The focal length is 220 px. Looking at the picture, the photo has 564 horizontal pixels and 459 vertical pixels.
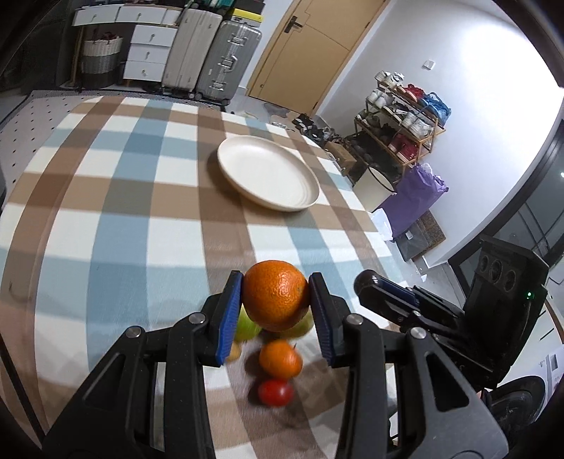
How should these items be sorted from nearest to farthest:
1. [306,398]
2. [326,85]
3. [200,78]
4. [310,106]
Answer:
1. [306,398]
2. [200,78]
3. [326,85]
4. [310,106]

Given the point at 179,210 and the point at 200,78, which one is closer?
the point at 179,210

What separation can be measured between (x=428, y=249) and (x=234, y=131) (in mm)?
1493

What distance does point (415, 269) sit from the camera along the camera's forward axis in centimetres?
136.3

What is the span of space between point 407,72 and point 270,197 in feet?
6.943

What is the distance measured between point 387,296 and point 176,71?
1.860 meters

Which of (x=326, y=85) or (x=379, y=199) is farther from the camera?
(x=326, y=85)

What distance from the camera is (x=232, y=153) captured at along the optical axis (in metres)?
0.377

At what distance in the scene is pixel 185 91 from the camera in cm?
143.5

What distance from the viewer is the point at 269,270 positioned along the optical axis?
0.117m

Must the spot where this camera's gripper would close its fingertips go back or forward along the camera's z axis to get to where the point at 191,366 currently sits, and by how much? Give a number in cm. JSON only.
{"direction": "back", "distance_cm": 7.0}

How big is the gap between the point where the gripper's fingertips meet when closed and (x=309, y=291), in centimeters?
2.3

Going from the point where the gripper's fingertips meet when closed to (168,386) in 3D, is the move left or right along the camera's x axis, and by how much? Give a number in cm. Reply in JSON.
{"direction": "left", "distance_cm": 3.5}

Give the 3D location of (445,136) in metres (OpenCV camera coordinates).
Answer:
(1.269, -0.644, 1.171)

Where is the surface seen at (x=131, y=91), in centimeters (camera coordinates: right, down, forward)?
(-113.3, -102.2, 119.0)

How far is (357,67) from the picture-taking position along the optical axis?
1929 millimetres

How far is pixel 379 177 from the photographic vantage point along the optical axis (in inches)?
53.18

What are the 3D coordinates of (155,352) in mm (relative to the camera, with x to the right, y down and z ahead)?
(-51, 56, 70)

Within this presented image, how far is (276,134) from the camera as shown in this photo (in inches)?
21.92

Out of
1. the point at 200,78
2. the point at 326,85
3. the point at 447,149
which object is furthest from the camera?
the point at 326,85

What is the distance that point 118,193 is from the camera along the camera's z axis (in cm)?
22.8

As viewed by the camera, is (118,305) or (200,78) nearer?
(118,305)

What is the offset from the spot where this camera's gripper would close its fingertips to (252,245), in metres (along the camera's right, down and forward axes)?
(-0.031, -0.004, 0.151)

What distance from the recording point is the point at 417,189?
3.848 ft

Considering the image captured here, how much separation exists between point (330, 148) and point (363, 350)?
1693 mm

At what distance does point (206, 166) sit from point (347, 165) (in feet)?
4.809

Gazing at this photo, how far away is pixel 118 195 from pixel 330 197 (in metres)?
0.398
